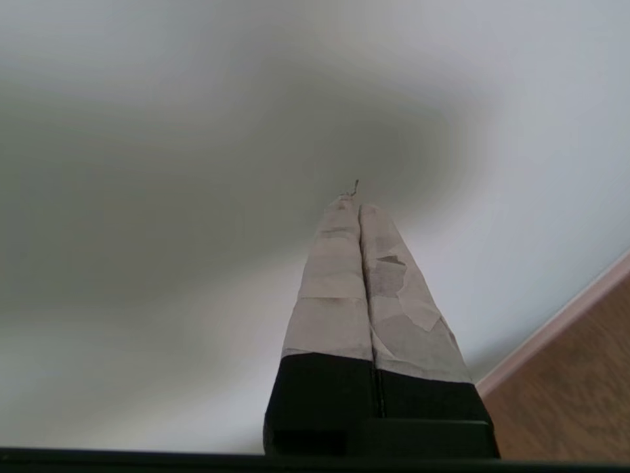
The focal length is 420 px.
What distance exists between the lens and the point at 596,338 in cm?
58.3

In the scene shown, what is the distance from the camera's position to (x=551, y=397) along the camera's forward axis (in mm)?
617

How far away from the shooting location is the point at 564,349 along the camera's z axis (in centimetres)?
61.0

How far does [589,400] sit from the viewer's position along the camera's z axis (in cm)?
58.4

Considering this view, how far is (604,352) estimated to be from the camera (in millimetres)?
577

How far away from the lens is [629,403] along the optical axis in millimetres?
553

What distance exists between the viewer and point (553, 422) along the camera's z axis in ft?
2.01

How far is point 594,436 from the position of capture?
0.58 meters

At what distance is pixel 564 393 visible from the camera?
606 millimetres
